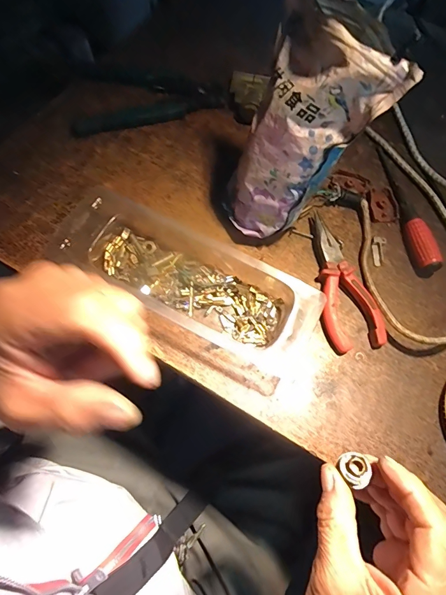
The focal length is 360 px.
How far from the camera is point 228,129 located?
0.43m

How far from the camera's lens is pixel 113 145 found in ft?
1.37

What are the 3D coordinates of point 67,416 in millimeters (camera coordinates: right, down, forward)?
(-72, 56, 168)

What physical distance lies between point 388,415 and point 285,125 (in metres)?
0.26

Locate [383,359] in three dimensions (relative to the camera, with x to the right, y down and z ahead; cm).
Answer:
(15.2, 5.9, 34.3)

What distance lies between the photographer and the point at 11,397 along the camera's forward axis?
177mm

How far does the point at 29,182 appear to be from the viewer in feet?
1.25

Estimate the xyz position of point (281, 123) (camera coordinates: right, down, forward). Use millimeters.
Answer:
(45, -135, 282)

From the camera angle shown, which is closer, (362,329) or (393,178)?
(362,329)

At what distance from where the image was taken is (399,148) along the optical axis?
0.43 m

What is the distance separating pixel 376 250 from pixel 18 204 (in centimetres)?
37.9

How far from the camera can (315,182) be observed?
1.011ft

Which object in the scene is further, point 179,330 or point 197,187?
point 197,187

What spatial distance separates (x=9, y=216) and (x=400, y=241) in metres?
0.41

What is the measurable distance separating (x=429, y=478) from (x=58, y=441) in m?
0.48

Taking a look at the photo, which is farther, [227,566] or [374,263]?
[227,566]

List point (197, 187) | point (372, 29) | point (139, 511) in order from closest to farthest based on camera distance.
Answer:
point (372, 29) < point (197, 187) < point (139, 511)

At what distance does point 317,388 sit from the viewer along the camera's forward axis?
330 millimetres

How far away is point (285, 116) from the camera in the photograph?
10.89 inches

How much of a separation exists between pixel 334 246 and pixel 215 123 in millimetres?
208

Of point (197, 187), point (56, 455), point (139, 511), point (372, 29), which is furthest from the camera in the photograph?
point (56, 455)

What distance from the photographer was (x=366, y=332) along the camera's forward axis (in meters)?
0.35

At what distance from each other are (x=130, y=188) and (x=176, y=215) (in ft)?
0.20
